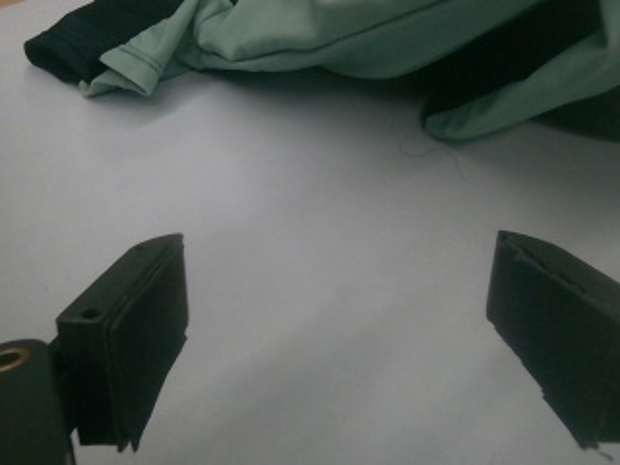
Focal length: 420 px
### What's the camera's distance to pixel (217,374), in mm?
129 millimeters

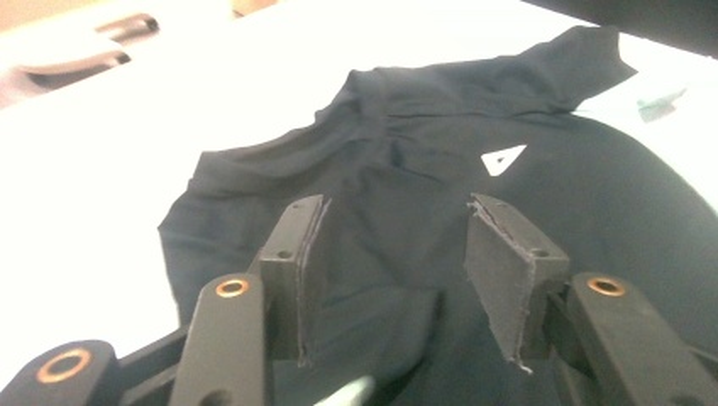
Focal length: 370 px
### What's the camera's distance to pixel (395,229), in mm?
203 millimeters

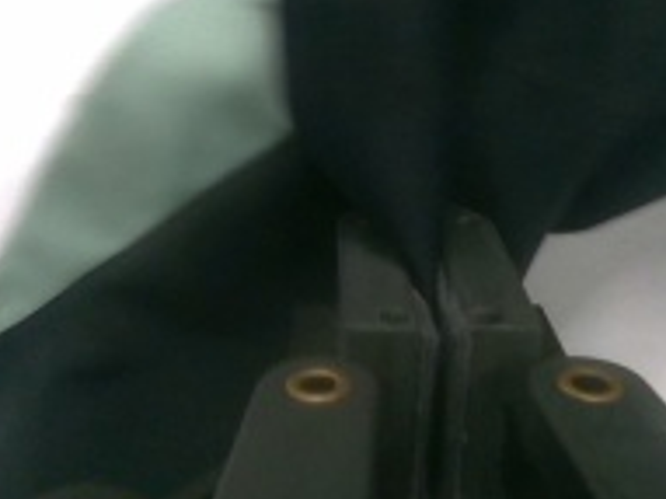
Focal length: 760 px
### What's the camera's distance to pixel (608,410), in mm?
68 millimeters

